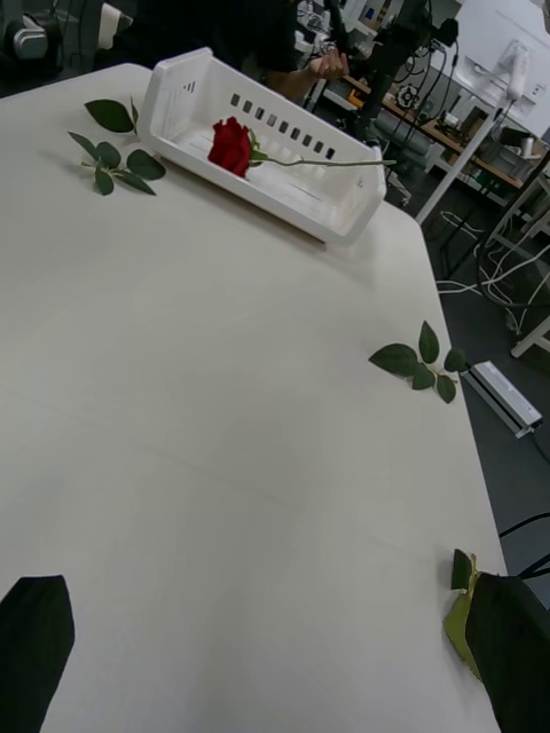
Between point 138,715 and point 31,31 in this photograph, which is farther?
point 31,31

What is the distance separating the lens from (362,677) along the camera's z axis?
0.29m

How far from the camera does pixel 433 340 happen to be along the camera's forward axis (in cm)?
61.9

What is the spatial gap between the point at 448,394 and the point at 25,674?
0.57m

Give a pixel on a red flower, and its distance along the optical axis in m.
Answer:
[232, 144], 0.674 m

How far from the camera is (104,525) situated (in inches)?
11.39

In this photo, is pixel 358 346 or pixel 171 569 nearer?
pixel 171 569

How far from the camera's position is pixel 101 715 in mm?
226

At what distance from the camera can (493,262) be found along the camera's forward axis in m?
3.68

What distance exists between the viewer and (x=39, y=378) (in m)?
0.34

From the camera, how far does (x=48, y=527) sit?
274mm

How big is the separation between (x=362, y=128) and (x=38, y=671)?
1.19 meters

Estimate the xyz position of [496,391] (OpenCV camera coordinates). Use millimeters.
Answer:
(1075, 117, 2146)

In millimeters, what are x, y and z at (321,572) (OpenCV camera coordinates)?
(36, 153, 334)

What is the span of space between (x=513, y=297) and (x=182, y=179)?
11.043 ft

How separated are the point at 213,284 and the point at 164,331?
0.377ft

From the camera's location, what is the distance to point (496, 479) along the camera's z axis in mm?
1810

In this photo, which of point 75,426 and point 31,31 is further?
point 31,31
